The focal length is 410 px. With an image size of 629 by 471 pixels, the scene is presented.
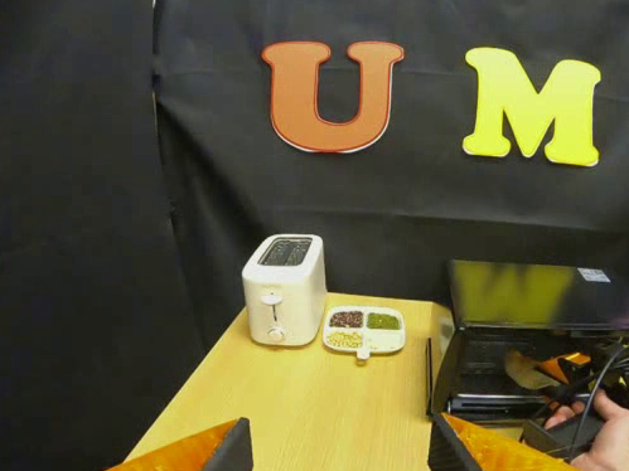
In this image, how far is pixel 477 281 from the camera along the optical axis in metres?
0.538

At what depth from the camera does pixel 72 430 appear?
0.653m

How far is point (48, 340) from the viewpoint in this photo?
625mm

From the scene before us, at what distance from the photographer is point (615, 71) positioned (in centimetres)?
67.6

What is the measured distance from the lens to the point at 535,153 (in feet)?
2.599

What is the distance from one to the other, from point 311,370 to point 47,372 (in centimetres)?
52.6

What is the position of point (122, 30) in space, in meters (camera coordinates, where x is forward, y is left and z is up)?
(0.677, 0.415, 0.491)

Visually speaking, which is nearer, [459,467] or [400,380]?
[459,467]

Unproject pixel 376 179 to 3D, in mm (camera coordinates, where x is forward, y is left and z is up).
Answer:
(864, -133, 140)

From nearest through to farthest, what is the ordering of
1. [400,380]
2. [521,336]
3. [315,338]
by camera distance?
[521,336] < [400,380] < [315,338]

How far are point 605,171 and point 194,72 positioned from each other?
0.979m

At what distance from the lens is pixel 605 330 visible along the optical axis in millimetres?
387

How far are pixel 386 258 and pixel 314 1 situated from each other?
0.682 metres

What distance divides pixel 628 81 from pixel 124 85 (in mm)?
1140

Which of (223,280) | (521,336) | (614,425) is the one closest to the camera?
(614,425)

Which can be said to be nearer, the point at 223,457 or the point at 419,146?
the point at 223,457

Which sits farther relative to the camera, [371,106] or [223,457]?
[371,106]

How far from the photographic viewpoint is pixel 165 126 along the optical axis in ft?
2.825

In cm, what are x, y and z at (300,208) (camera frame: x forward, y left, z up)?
(90.3, 3.2, 6.9)

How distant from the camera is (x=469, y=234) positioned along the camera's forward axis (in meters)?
0.857

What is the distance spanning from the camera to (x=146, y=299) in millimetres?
853

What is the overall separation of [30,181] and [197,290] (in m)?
0.545

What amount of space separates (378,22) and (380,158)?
13.63 inches
